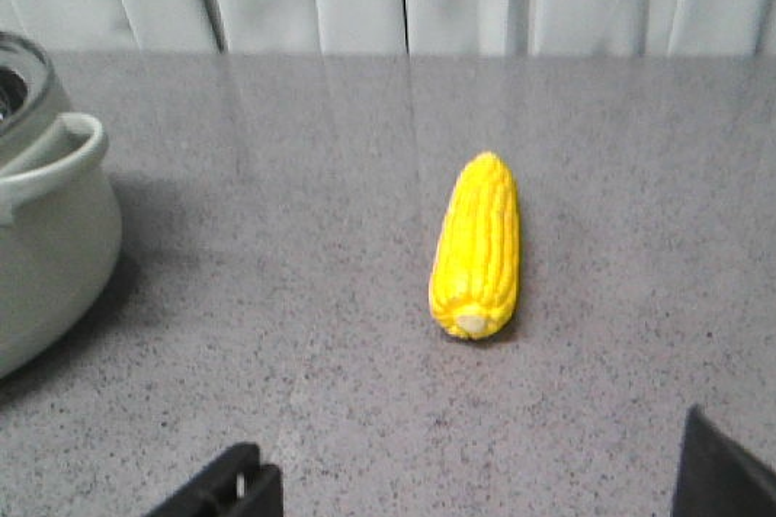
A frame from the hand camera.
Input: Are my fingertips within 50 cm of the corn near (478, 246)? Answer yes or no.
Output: Yes
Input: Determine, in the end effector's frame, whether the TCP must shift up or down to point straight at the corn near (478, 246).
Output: Down
